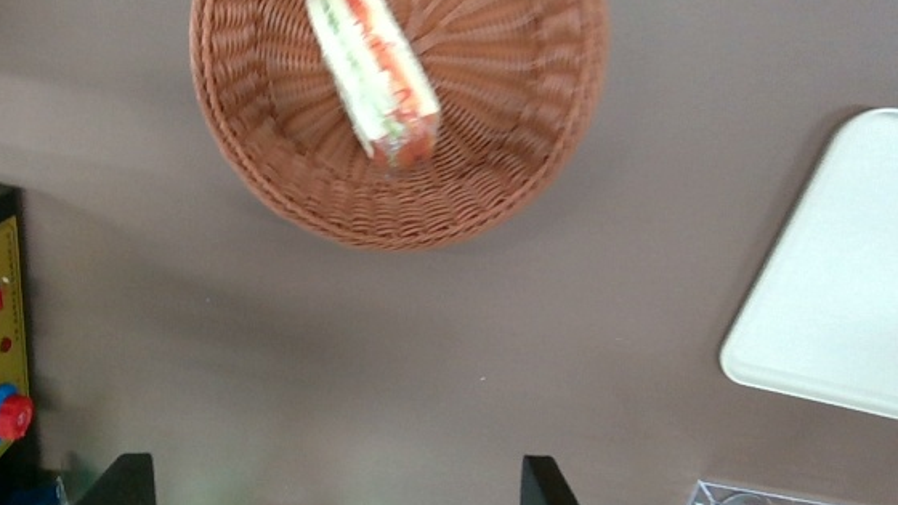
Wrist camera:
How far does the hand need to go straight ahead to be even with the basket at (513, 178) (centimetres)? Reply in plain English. The forward offset of the basket at (513, 178) from the gripper's fingertips along the tool axis is 33.5 centimetres.
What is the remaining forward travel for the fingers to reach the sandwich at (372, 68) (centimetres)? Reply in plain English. The gripper's remaining advance to be level with the sandwich at (372, 68) is 26.4 centimetres.
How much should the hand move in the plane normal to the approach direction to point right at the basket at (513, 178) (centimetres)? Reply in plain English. The sideways and vertical offset from the gripper's axis to the basket at (513, 178) is 11.1 centimetres to the right and 6.5 centimetres up.
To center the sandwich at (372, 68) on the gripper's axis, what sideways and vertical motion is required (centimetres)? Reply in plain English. Aligning the claw with the sandwich at (372, 68) in the gripper's own frame takes 0.3 centimetres to the right and 13.8 centimetres up.
